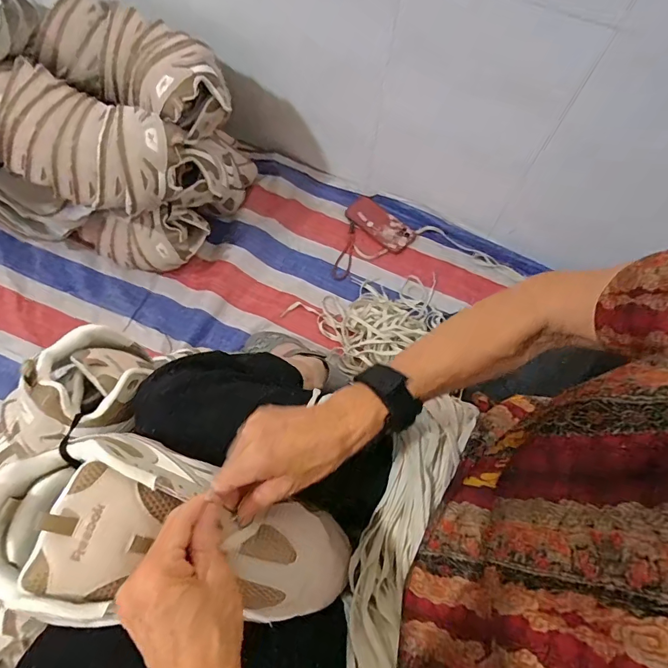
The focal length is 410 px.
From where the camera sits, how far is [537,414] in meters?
0.300

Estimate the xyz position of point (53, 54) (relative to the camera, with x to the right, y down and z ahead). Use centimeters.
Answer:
(-47.2, -47.1, 68.9)

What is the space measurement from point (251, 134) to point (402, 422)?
33.74 inches

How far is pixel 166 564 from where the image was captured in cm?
23.9

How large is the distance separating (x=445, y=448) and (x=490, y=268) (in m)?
0.618

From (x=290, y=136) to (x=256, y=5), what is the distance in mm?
258

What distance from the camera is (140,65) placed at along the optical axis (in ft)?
2.271

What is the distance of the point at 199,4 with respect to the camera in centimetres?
78.6

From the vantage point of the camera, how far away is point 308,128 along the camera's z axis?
91.1 cm

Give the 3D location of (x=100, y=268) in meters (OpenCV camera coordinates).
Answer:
(-0.488, -0.137, 0.858)

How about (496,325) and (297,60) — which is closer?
(496,325)

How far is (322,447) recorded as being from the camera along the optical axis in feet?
1.005

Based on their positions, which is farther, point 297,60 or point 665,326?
point 297,60

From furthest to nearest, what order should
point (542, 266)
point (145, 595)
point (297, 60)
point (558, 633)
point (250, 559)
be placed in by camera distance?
point (542, 266) > point (297, 60) > point (250, 559) > point (145, 595) > point (558, 633)

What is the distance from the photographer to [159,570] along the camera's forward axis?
0.769ft

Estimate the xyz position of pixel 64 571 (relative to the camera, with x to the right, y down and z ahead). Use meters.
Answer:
(-0.171, 0.151, 0.258)

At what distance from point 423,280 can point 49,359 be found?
2.270 feet

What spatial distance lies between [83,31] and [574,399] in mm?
907

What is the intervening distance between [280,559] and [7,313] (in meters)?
0.817

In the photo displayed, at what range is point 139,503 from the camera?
0.948ft

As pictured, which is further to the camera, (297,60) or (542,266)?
(542,266)

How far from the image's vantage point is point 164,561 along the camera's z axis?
0.788ft

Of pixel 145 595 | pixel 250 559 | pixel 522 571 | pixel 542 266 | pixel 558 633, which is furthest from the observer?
pixel 542 266
